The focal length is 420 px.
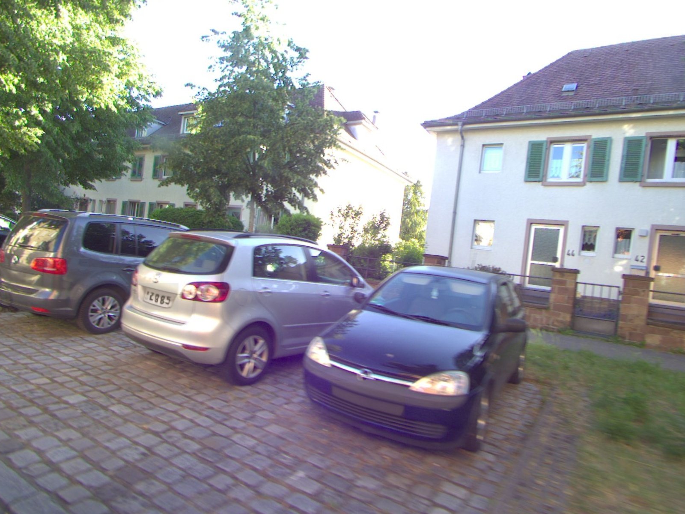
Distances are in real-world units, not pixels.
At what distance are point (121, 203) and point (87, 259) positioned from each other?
976 inches

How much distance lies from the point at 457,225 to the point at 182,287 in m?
13.1

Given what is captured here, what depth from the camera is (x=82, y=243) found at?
572 centimetres

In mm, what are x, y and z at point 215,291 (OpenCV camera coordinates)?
(-1250, 328, 4170)

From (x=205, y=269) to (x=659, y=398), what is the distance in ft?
18.6

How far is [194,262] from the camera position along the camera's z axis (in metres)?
4.86

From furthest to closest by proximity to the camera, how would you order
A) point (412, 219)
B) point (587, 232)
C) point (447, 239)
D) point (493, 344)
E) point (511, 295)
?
point (412, 219) → point (447, 239) → point (587, 232) → point (511, 295) → point (493, 344)

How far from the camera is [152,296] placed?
14.6 feet

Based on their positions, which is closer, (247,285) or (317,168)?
(247,285)

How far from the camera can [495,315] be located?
4.13 metres

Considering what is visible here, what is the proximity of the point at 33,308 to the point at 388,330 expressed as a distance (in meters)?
4.69

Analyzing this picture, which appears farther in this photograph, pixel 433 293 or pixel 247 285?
pixel 433 293

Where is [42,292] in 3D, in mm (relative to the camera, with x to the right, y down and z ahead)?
(-3840, 437, 5441)

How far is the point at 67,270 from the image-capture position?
18.2ft

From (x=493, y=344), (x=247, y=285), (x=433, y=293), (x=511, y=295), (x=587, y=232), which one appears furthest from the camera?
(x=587, y=232)

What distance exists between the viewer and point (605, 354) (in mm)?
7377

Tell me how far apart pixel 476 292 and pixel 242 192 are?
732cm

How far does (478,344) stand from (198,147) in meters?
8.25

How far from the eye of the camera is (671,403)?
5047 millimetres

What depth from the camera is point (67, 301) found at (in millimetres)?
5487

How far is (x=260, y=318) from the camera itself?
4.48 metres

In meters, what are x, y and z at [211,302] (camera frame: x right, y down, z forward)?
(-1.28, 0.43, 4.14)

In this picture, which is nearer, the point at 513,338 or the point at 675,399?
the point at 513,338
